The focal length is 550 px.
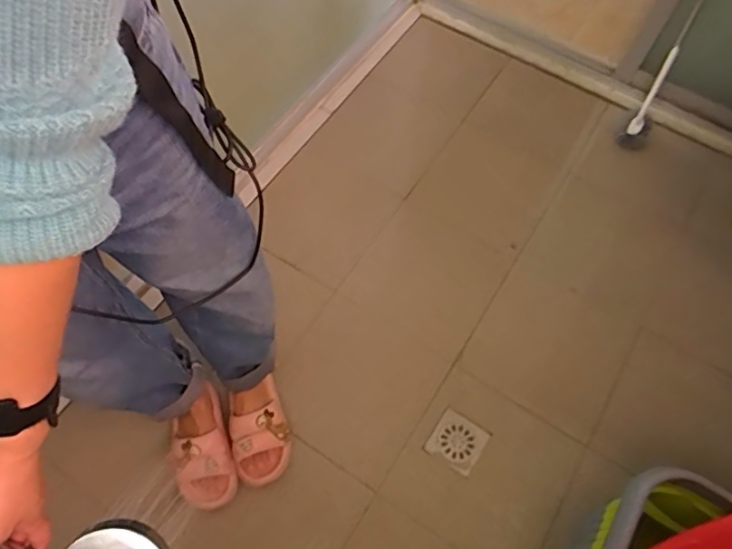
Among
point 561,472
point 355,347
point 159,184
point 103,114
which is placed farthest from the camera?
point 355,347

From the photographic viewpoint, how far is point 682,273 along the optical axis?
1.285 meters

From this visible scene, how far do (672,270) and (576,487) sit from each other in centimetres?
58.4

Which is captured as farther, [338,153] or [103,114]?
[338,153]

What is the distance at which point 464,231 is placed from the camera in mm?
1323

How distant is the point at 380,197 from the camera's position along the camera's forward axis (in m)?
1.363

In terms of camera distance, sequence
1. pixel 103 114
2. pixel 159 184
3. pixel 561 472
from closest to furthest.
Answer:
pixel 103 114 < pixel 159 184 < pixel 561 472

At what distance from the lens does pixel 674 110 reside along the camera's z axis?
1.466m

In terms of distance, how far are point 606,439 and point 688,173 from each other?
2.568 feet

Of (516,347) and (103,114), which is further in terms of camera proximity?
(516,347)

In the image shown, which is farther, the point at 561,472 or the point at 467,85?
the point at 467,85

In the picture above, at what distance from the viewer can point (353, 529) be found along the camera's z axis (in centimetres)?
98.0

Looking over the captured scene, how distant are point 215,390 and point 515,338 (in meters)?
0.633

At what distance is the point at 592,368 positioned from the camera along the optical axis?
115.5 centimetres

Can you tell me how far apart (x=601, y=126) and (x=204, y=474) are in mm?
1315

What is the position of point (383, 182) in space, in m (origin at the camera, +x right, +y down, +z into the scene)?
(0.044, -0.231, 1.380)

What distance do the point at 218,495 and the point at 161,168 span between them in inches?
26.46

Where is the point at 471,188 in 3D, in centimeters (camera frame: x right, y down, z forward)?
(26.5, -21.6, 138.8)

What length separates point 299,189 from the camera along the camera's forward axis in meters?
1.308

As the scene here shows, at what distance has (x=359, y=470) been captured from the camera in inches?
40.78

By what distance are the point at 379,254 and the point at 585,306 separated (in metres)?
0.473

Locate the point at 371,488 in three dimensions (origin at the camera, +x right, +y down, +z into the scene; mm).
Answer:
(10, 398, 1018)

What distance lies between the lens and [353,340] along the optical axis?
1158 millimetres
